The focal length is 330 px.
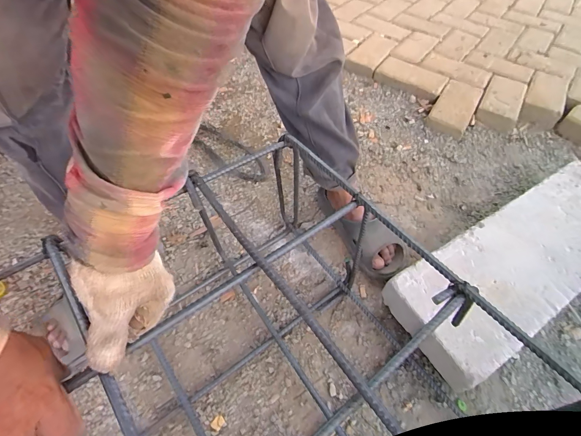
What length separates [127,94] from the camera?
22.9 centimetres

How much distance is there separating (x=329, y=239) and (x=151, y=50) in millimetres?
532

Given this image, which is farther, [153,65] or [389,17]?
[389,17]

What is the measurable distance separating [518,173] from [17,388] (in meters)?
0.931

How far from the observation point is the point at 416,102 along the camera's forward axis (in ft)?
2.980

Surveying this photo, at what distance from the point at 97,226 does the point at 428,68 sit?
0.997m

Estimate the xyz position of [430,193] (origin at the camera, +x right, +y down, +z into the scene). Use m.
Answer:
(0.327, -0.056, 0.734)

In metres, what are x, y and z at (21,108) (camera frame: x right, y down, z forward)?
(-0.302, -0.124, 0.397)

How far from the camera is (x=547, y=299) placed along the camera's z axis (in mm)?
497

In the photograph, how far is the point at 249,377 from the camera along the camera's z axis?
54.3cm

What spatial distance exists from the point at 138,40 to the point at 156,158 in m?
0.082

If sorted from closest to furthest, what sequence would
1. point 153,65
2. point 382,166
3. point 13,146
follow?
1. point 153,65
2. point 13,146
3. point 382,166

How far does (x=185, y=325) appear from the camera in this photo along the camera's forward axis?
0.602m

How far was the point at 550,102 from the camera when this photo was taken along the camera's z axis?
791 mm

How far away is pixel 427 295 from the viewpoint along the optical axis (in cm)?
51.0

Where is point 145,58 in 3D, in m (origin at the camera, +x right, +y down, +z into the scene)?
(-0.091, -0.101, 0.215)

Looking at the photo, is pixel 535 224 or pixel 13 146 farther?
pixel 535 224

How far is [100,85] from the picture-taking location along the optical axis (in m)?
0.232

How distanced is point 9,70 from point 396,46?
1009mm

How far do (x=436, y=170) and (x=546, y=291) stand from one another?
14.70 inches

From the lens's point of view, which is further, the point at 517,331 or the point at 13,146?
the point at 13,146

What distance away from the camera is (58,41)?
40.1 centimetres

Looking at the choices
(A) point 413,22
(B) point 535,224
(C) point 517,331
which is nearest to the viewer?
(C) point 517,331
